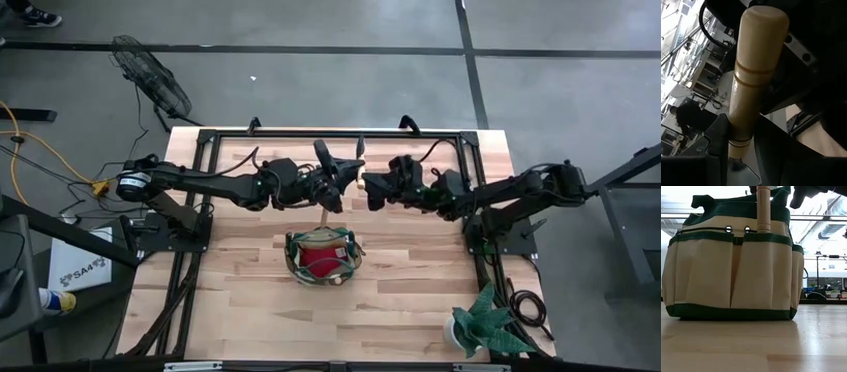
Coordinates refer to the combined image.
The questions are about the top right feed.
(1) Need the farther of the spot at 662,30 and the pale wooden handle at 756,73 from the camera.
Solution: The spot at 662,30
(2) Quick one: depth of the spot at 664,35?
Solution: Approximately 341.6cm
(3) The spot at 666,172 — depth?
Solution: Approximately 3.3cm
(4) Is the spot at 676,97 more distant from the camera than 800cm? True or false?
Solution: False
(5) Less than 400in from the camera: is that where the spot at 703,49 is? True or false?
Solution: True
